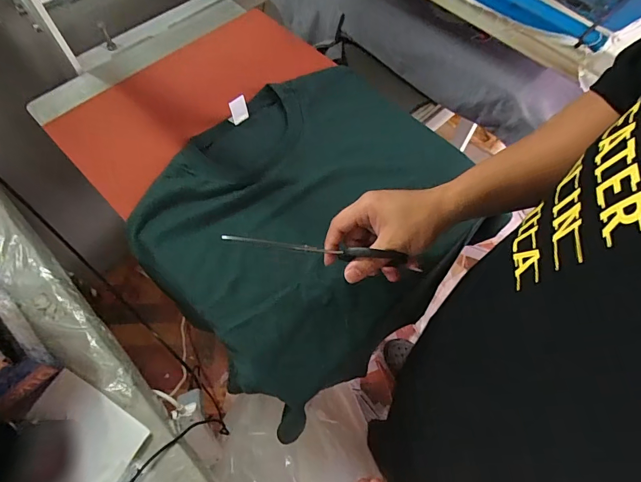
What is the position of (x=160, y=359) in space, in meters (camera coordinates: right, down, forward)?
(-0.525, 0.387, 1.260)

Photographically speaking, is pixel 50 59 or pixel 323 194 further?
pixel 50 59

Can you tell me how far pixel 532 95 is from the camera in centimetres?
60.7

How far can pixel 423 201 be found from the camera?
1.245ft

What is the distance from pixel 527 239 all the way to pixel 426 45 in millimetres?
505

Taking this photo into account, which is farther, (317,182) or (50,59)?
(50,59)

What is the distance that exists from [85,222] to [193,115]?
68.4 centimetres

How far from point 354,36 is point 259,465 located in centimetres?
76.1

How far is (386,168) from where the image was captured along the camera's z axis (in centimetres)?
52.7

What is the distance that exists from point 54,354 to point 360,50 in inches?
27.67

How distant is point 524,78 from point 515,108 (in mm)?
64

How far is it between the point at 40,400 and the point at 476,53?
827 mm

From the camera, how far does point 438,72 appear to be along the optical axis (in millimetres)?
662

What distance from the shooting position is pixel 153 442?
1.573 feet

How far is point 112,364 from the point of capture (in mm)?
526

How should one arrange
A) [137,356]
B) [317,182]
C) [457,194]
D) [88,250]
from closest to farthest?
[457,194] → [317,182] → [88,250] → [137,356]

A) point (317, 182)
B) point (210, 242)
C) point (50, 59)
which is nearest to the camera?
point (210, 242)

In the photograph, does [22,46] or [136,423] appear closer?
[136,423]

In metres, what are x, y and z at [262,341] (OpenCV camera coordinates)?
(-0.063, 0.110, 0.422)

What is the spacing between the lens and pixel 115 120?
21.46 inches

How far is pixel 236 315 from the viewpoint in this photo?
1.401 feet

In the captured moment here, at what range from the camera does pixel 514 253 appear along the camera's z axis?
0.303m

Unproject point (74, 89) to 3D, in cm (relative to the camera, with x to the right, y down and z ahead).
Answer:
(-37.7, -23.2, 59.0)
